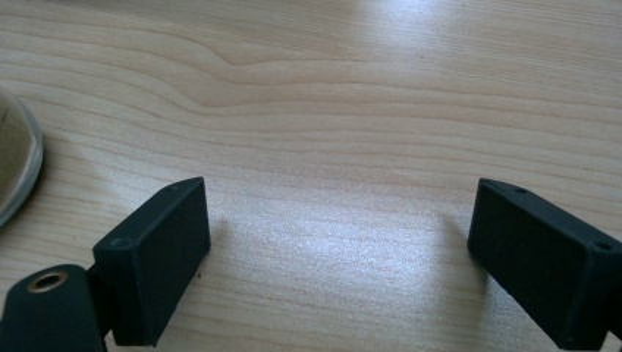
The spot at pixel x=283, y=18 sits 154 mm from the camera.
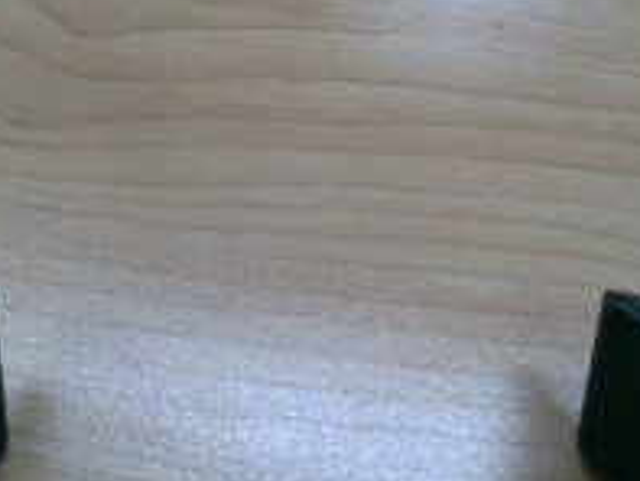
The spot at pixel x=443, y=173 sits 129 mm from the camera.
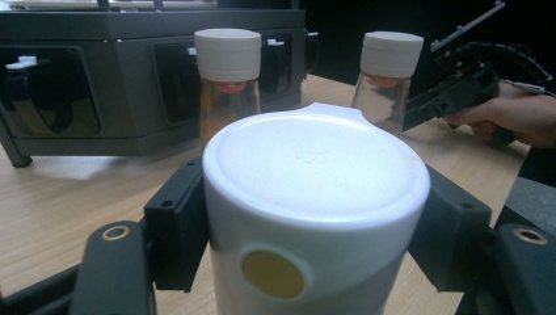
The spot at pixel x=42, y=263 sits 198 mm from the camera.
